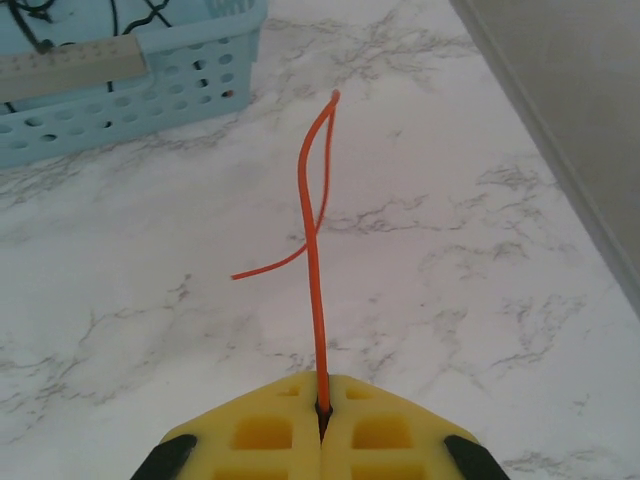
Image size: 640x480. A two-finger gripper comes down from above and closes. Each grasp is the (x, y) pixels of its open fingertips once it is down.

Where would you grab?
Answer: [[271, 200], [338, 218]]

